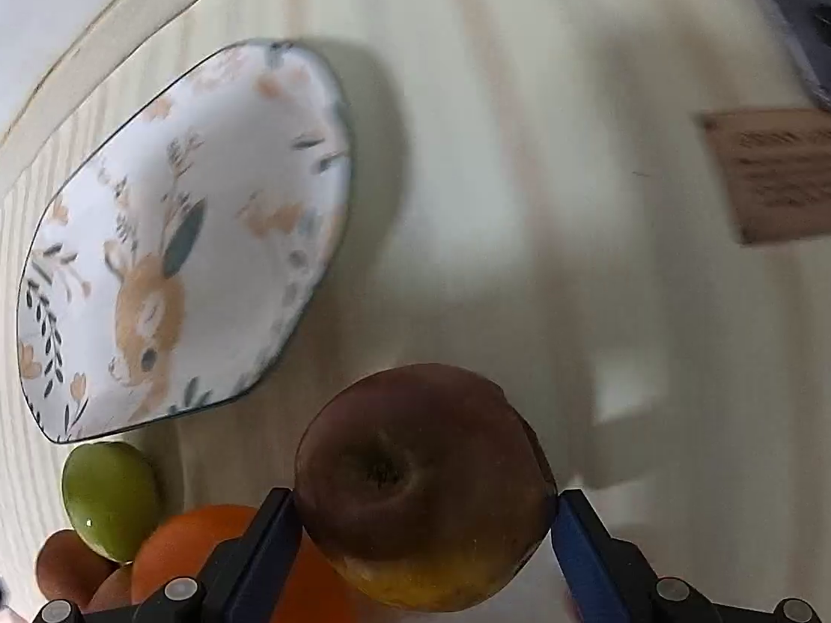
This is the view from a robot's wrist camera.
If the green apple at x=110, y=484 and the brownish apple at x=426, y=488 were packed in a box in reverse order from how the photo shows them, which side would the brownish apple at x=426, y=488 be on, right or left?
left
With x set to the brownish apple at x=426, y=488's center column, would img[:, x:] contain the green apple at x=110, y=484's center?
no
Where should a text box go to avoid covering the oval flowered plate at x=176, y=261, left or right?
right
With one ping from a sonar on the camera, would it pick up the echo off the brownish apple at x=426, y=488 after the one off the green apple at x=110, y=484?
no
